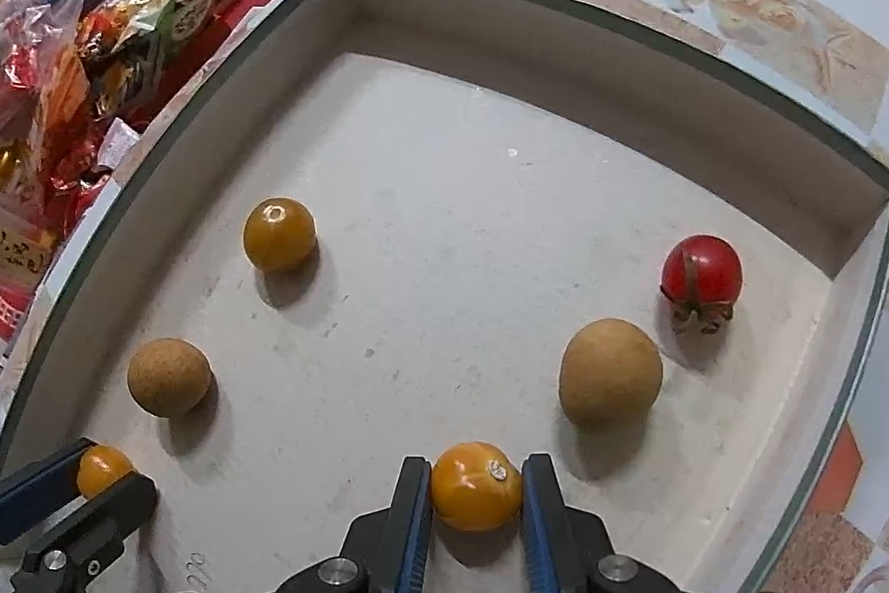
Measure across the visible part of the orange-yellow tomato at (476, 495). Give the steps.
Real span ≈ 2.2 cm
Edge pixels: (476, 442), (476, 533)
Apparent span = 533 - 442 = 91 px
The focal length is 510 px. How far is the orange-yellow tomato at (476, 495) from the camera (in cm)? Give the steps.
Distance from the camera = focal length * real span / apparent span = 510 * 2.2 / 91 = 12.3 cm
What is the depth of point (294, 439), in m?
0.141
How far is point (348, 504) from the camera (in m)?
0.135
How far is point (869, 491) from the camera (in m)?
0.117
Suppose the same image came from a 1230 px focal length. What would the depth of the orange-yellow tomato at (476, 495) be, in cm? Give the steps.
Distance from the camera = focal length * real span / apparent span = 1230 * 2.2 / 91 = 29.7 cm
